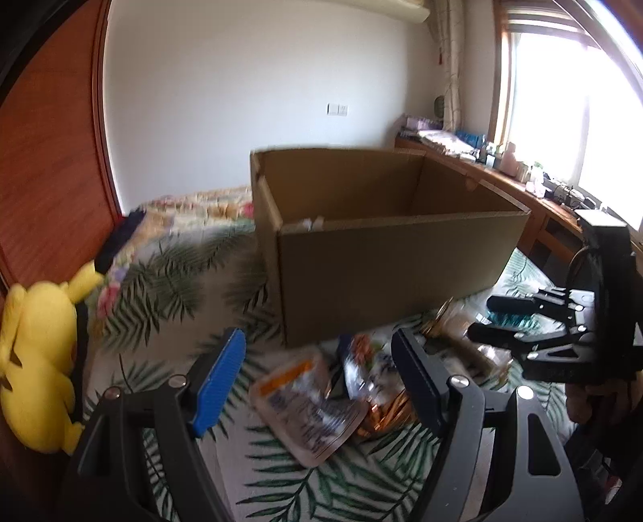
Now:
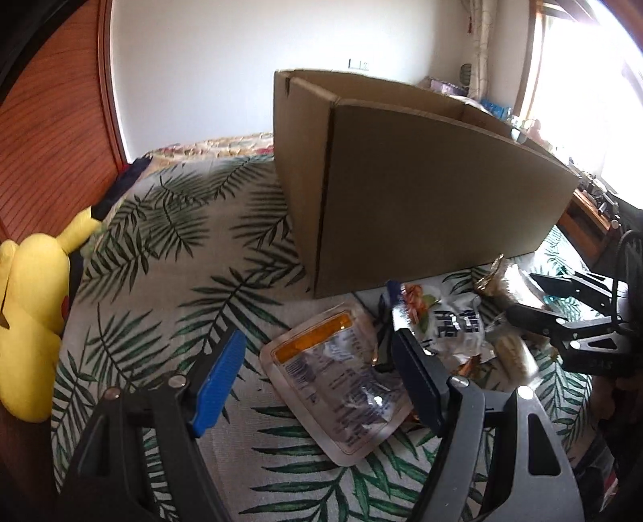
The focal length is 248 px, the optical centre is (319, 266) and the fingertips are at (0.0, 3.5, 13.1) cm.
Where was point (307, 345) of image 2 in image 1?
[281, 383]
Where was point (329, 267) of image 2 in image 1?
[295, 327]
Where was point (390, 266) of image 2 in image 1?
[347, 319]
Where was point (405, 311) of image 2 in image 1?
[353, 357]
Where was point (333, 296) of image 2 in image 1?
[301, 347]
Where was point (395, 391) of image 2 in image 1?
[345, 413]
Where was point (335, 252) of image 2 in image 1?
[297, 319]
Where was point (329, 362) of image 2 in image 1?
[295, 395]
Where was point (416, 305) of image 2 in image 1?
[364, 351]
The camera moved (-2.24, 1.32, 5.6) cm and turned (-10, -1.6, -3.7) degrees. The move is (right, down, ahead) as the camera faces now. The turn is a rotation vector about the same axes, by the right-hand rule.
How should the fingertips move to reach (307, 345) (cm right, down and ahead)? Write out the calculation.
Match in image 1: (281, 383)
Lens distortion: too large to triangulate
Depth by eye ≈ 13.1 cm
Right of the camera = (x − centre x) × depth ÷ focal length = (307 − 319) × 13.1 ÷ 248 = -0.6 cm
Down from the camera = (y − centre y) × depth ÷ focal length = (345 − 266) × 13.1 ÷ 248 = 4.2 cm
From the fingertips = (right, down, depth) − fingertips = (-0.6, 4.2, 13.1) − (0.0, 3.5, 13.1) = (-0.6, 0.7, 0.0) cm
Would the fingertips close on that exact spot? yes
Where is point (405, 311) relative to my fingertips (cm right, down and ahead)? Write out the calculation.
Match in image 1: (353, 357)
Lens distortion: small
With the camera's turn undone = (353, 357) rotated by (10, 1.6, 3.7) degrees = (354, 313)
Disparity in x = 354 − 405 = -51 px
Pixels from centre = 354 − 319 = 35 px
Depth = (focal length × move right − pixels from centre × move ahead) ÷ disparity = (248 × (-2.24) − 35 × 5.6) ÷ (-51) = (-555.52 − 196) ÷ (-51) = -751.52 ÷ (-51) = 14.7 cm
Right of the camera ≈ 5.4 cm
Down from the camera ≈ 2.8 cm
From the fingertips = (right, down, depth) − fingertips = (5.4, 2.8, 14.7) − (0.0, 3.5, 13.1) = (5.4, -0.7, 1.6) cm
Would the fingertips close on that exact spot? no
